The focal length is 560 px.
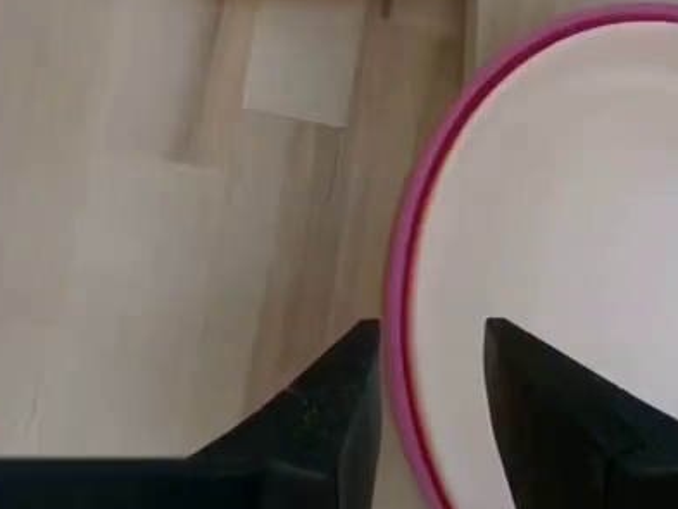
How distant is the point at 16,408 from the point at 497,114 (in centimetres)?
18.5

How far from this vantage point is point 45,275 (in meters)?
0.20

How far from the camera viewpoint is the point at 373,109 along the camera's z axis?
227mm

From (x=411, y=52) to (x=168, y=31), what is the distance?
0.10 meters

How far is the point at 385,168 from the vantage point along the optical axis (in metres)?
0.23

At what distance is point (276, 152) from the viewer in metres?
0.22

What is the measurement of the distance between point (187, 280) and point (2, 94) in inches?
3.61

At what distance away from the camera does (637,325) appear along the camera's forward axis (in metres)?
0.18

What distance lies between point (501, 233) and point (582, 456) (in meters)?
0.11

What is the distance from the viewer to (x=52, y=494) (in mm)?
37

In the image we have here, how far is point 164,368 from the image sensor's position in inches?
8.11

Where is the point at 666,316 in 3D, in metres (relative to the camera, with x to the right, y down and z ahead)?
(0.110, 0.021, 0.178)

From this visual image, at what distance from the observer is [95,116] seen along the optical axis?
210 mm

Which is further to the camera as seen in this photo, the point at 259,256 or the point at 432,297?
the point at 259,256

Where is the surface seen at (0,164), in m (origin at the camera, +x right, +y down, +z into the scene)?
(-0.117, -0.031, 0.203)

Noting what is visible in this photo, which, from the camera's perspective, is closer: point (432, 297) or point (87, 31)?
point (432, 297)

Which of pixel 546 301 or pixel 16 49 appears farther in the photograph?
pixel 16 49
